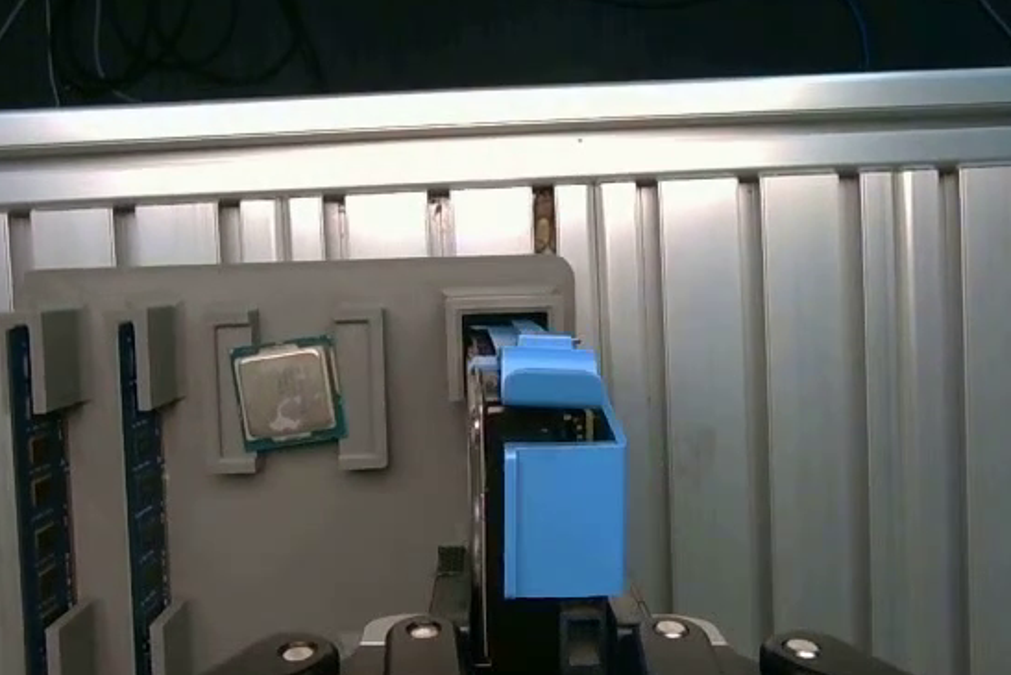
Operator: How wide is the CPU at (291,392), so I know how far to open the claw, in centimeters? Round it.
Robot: I'd say 4 centimeters.
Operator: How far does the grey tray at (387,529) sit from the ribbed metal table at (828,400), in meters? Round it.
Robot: About 0.18 meters.
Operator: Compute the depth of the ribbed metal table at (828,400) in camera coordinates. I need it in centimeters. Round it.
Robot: About 29 centimeters from the camera.
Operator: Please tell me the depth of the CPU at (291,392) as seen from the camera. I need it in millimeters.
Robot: The CPU at (291,392) sits about 258 millimeters away.
